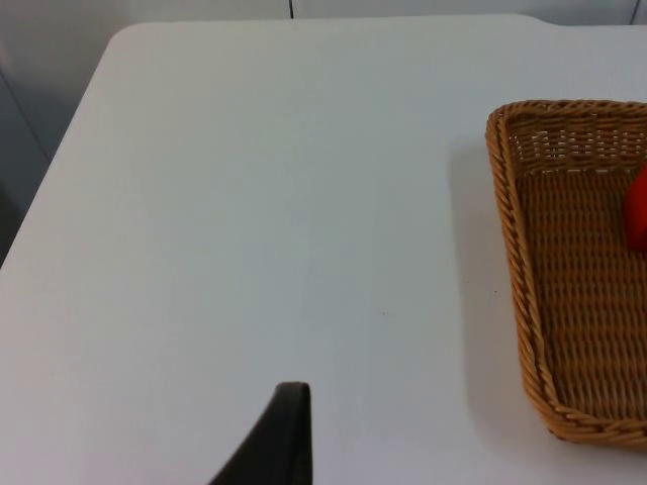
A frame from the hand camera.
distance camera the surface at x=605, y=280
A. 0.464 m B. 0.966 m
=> A
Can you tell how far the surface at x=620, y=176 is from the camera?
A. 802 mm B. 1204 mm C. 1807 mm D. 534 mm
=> D
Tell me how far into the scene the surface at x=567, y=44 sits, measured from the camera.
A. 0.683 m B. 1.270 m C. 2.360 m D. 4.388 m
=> A
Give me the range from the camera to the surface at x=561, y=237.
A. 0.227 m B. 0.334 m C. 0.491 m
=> C
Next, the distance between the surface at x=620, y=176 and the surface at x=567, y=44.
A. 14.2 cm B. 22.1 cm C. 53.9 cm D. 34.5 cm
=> B
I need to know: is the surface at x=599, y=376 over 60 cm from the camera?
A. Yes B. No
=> B
